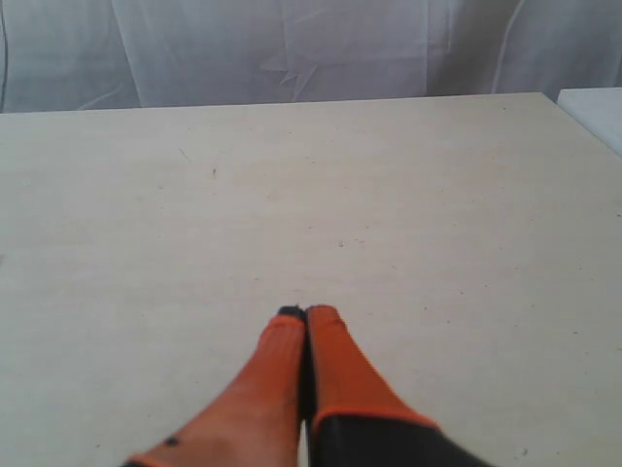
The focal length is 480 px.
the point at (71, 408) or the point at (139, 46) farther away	the point at (139, 46)
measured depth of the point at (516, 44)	722 millimetres
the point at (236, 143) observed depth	570 millimetres
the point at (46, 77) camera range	748 millimetres
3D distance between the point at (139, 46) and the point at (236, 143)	277 millimetres
